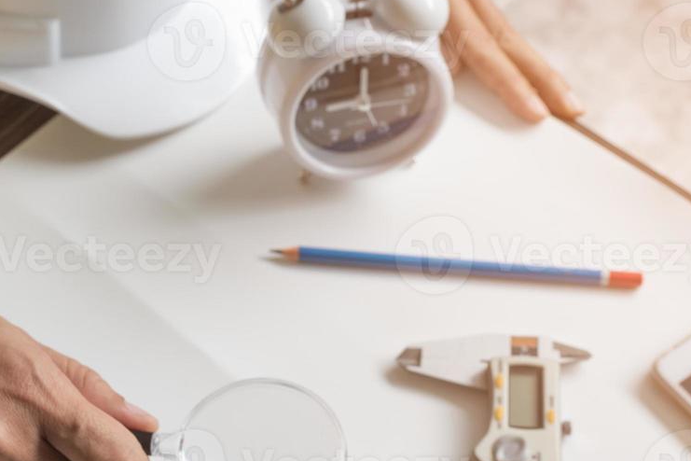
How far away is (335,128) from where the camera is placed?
0.86 meters

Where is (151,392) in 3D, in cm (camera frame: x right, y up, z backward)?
(-14, -11, -81)

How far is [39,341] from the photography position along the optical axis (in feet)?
2.73

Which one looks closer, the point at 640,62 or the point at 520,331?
the point at 520,331

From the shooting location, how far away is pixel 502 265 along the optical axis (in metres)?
0.87

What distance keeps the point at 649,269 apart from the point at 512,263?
0.33 ft

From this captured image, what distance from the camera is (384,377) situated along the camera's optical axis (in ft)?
2.72

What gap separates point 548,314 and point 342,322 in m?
0.15

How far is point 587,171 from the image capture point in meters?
0.92

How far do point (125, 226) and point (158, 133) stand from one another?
0.27 ft

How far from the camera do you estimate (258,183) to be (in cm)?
90

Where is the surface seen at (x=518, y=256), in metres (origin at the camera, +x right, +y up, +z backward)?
(0.13, -0.02, -0.88)

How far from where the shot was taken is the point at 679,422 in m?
0.83

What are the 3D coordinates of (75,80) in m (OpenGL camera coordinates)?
(-0.21, 0.12, -0.90)

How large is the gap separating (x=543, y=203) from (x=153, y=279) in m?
0.30

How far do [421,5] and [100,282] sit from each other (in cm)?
30

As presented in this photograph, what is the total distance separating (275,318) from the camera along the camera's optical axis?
0.85 meters

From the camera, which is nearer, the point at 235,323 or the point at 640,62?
the point at 235,323

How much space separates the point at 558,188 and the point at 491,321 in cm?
13

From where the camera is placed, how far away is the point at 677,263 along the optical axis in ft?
2.91

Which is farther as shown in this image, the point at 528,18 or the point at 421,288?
the point at 528,18
